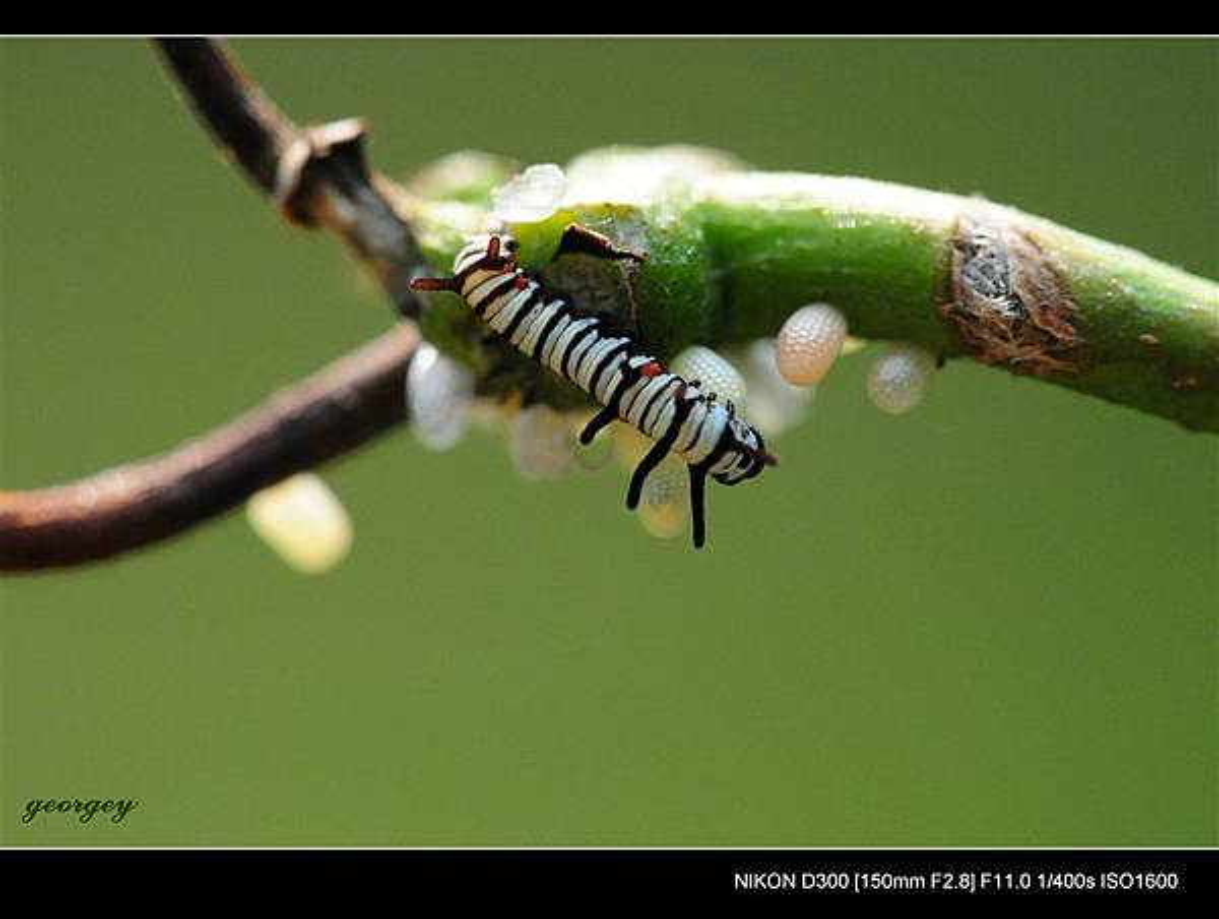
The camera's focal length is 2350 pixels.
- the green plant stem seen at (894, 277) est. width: 0.003 m
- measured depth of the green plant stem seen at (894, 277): 0.045 m
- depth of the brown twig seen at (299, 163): 0.050 m
